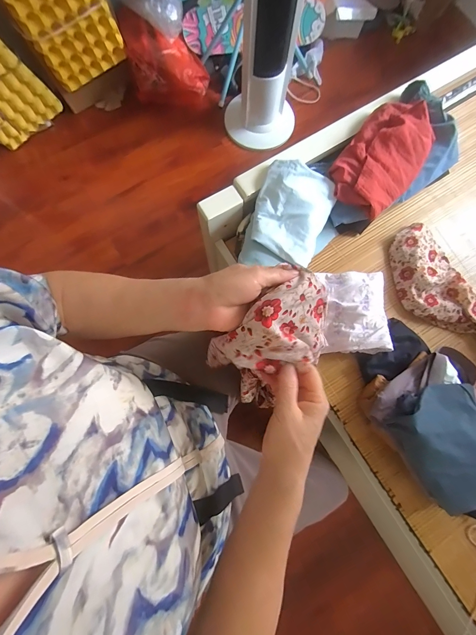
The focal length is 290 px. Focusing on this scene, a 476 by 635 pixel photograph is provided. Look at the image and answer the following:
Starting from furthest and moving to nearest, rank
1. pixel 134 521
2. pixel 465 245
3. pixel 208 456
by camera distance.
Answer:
pixel 465 245 → pixel 208 456 → pixel 134 521

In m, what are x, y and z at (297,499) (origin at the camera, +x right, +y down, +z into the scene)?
(0.062, 0.189, 0.298)

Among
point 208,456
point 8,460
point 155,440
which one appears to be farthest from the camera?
point 208,456

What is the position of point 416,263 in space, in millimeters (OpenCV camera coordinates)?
(407, -122, 653)

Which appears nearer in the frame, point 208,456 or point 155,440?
point 155,440

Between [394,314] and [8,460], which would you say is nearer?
[8,460]

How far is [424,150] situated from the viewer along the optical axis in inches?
24.92

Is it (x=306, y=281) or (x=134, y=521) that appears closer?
(x=134, y=521)

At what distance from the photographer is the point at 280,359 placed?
1.105 ft

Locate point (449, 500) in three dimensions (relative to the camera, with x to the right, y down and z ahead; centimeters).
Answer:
(40.3, 34.9, 54.6)

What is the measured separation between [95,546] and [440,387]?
620 mm

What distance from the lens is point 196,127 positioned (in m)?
1.213

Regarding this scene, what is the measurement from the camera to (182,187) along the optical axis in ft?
3.864

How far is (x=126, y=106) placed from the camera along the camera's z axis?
1229 mm

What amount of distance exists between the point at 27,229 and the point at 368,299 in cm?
132.3

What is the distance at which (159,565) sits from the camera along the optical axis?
9.53 inches

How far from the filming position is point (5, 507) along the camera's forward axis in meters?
0.183

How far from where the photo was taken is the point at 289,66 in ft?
3.389

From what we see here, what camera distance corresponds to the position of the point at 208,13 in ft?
3.765

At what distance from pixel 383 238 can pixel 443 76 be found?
17.63 inches

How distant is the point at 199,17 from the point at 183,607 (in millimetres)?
1660

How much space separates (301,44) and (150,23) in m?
0.615

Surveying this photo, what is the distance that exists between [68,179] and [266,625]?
141.2 centimetres
